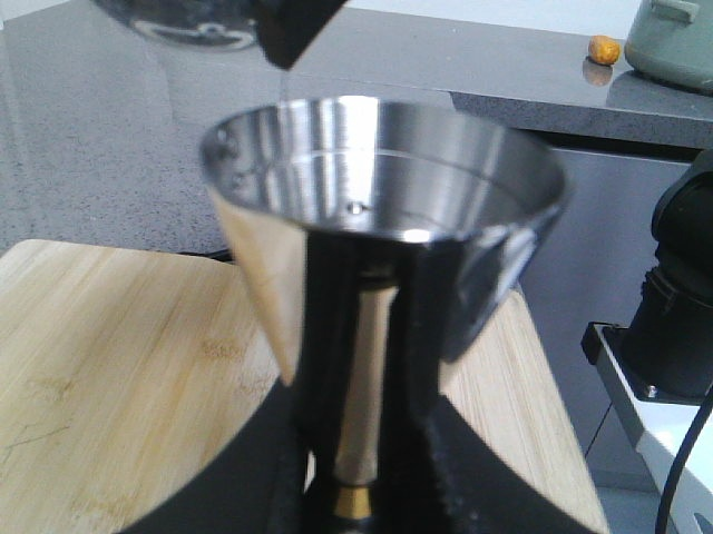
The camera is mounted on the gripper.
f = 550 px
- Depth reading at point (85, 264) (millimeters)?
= 291
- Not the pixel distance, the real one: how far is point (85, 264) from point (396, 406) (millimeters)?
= 258
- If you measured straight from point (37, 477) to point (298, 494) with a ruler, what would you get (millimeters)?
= 149
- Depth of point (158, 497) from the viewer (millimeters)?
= 186
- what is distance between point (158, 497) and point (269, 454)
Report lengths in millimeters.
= 135
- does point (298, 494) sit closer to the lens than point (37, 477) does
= Yes.
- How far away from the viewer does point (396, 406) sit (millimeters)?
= 80
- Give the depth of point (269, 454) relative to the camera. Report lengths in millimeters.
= 76
